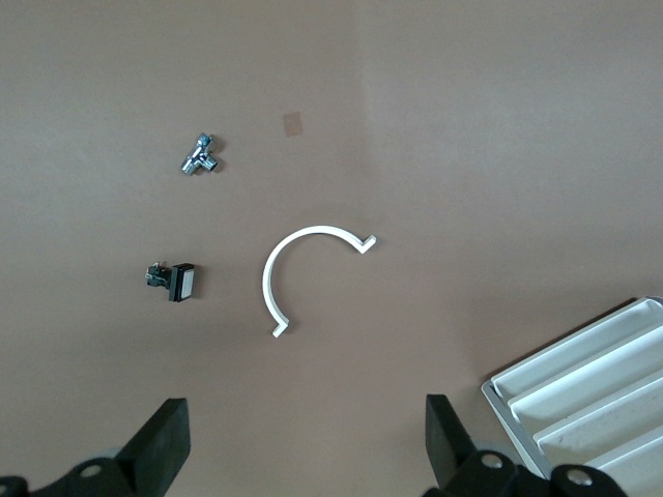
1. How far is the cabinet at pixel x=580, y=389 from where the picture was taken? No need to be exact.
50 centimeters.
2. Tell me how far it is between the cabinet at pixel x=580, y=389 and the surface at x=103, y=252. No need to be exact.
67 centimeters.
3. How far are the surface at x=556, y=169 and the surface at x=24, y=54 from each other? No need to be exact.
74 centimeters.
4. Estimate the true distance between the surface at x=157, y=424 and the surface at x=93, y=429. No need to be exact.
62 centimeters.
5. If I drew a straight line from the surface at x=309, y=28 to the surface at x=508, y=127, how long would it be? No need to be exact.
30 centimeters.
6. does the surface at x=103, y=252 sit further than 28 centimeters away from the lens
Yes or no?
Yes.
